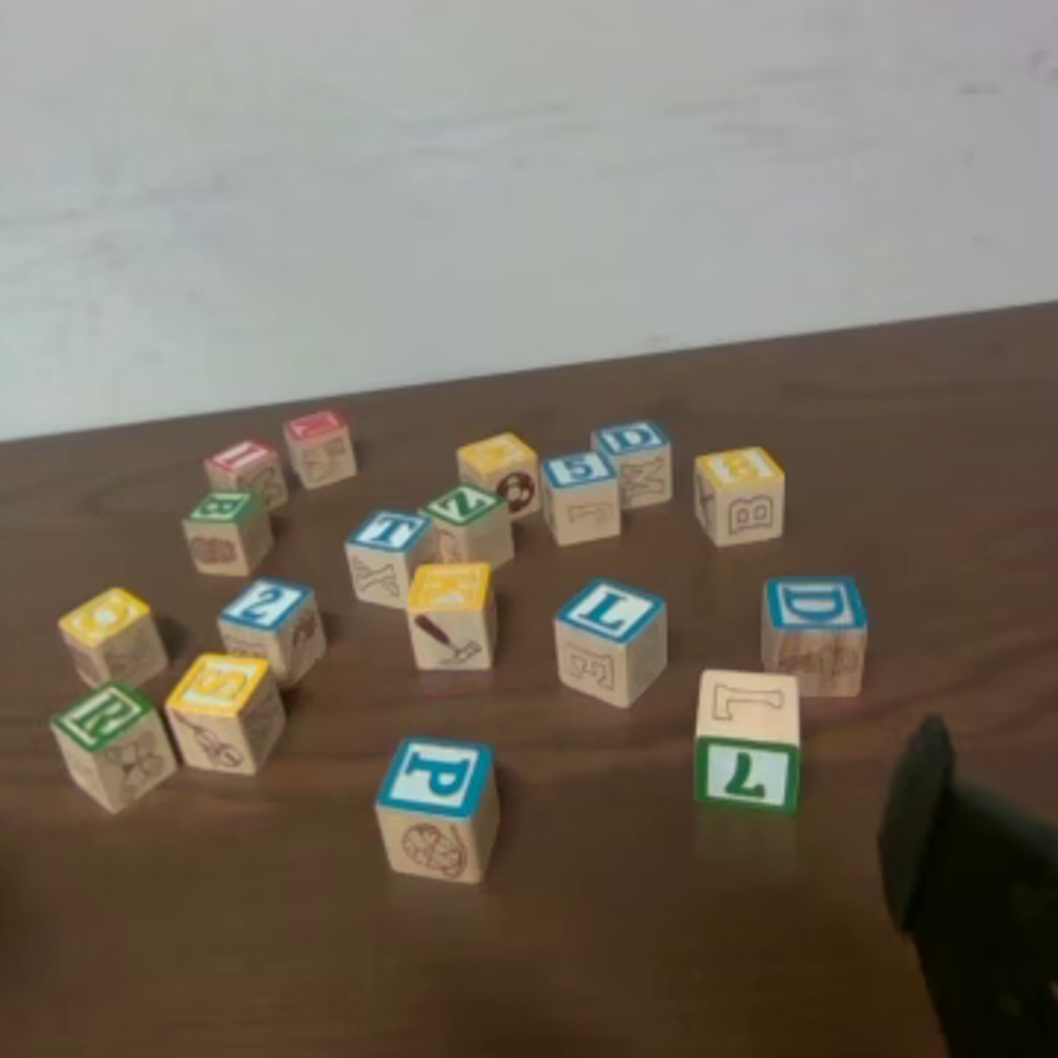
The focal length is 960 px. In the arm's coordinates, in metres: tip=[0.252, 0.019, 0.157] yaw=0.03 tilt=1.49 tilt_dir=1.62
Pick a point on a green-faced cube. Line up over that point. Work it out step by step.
Green-faced cube: pixel (747, 733)
Spot straight below the gripper: below the image
Error right in the image ~ 0.081 m
Error up in the image ~ 0.154 m
Image right, in the arm's axes = (cos(yaw), sin(yaw)) = (cos(0.03), sin(0.03)) = (1.000, 0.030)
Image up, in the arm's axes = (-sin(yaw), cos(yaw)) = (-0.030, 1.000)
Move = error right * image right + error up * image up = 0.081 * (1.000, 0.030) + 0.154 * (-0.030, 1.000) = (0.076, 0.156) m
New position = tip + move = (0.252, 0.019) + (0.076, 0.156) = (0.328, 0.175) m
Length of the move = sqrt(0.076**2 + 0.156**2) = 0.174 m
Lined up before moving (within 0.02 m)? 0.174 >= 0.02, so no
